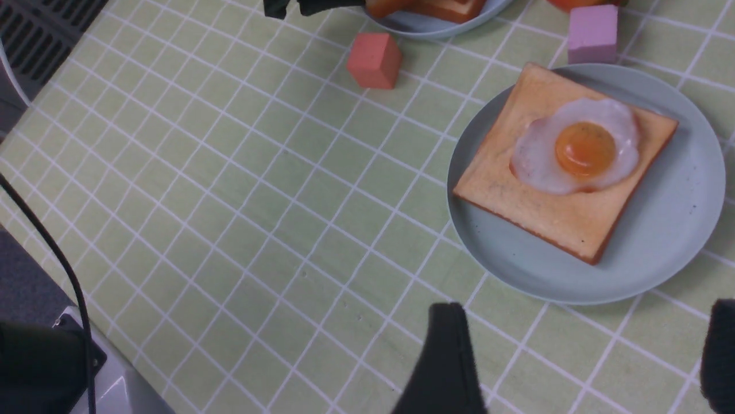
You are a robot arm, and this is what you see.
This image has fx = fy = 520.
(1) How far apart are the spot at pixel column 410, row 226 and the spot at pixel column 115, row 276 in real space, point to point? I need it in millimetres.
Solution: 328 millimetres.
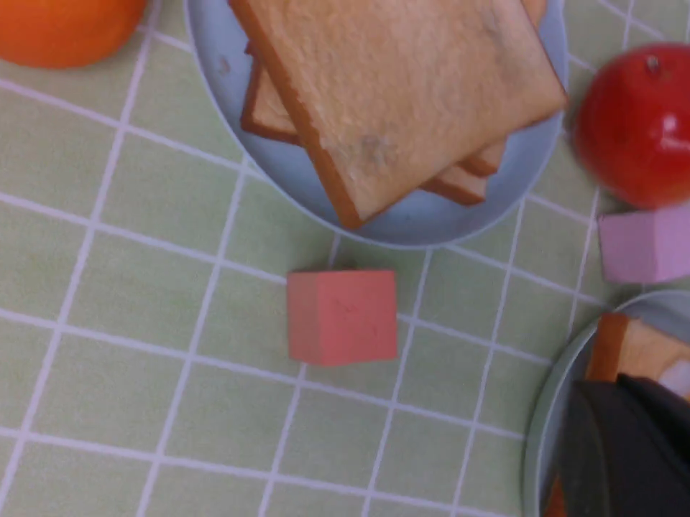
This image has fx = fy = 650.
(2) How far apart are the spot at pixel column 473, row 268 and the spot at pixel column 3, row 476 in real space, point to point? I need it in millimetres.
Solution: 214 millimetres.
